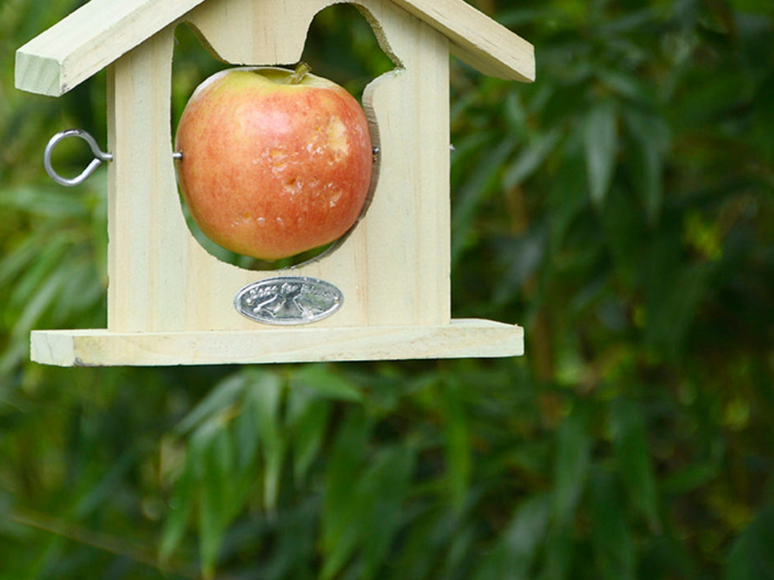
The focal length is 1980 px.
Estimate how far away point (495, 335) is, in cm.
71.6
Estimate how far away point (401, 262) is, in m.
0.73
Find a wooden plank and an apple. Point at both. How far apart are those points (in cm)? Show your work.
Wooden plank: at (276, 343), depth ≈ 68.7 cm
Apple: at (274, 160), depth ≈ 68.4 cm
Difference across the image ≈ 6.3 cm
Depth difference = 68.7 − 68.4 = 0.3 cm
Distance = √(difference across the image² + depth difference²) = √(6.3² + 0.3²) = 6.3 cm
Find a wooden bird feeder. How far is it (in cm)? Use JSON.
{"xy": [269, 27], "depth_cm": 71.6}
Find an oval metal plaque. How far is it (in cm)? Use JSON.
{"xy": [289, 300], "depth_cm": 70.6}
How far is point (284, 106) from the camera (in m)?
0.69
